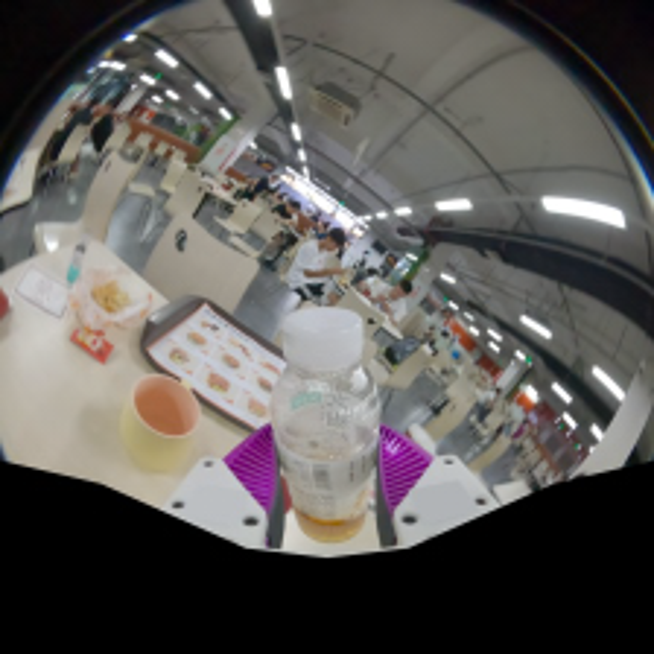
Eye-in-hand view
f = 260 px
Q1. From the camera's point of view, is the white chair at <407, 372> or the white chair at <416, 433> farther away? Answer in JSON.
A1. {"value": "white chair at <407, 372>"}

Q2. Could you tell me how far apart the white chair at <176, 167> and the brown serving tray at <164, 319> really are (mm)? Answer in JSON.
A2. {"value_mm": 3414}

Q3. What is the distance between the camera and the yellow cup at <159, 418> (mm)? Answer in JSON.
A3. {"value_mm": 259}

